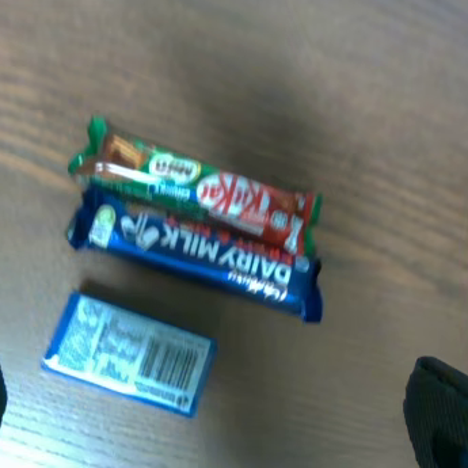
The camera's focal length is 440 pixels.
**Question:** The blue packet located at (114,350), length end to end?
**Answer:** 7.6 centimeters

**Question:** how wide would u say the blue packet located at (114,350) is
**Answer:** 3.7 centimeters

